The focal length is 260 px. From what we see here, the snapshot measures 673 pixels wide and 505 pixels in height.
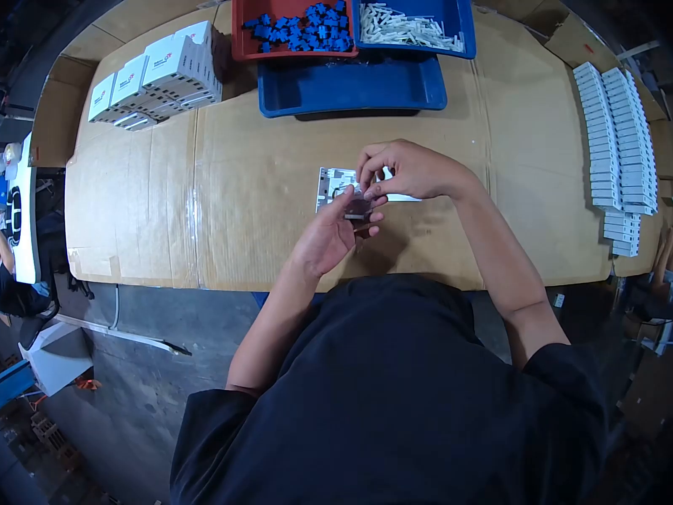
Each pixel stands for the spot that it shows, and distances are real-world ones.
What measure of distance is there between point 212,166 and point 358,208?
12.36 inches

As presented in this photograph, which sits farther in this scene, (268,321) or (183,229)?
(183,229)

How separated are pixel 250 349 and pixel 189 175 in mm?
377

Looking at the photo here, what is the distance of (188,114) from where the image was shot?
449mm

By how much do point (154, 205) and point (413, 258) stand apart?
0.576 metres

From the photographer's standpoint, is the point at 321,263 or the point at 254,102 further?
the point at 254,102

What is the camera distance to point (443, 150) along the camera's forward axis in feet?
1.498

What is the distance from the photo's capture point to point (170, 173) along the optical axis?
471mm

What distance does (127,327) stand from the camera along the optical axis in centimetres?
128.9

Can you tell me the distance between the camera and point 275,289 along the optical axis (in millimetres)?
395

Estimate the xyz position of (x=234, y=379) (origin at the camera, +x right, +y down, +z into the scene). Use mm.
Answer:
(-170, 214, 376)

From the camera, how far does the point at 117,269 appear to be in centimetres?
49.8

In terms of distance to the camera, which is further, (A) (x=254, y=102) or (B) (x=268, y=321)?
(A) (x=254, y=102)

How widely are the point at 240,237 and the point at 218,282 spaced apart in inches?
4.33

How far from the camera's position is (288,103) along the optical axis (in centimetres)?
43.8

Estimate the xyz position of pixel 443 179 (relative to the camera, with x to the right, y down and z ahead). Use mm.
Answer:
(134, -91, 296)

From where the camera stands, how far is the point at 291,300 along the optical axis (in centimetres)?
38.9

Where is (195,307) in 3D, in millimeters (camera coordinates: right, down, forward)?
(-780, 303, 1268)

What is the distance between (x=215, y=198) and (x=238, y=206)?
57 mm

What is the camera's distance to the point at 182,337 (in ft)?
4.232

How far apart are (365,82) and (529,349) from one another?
522 mm
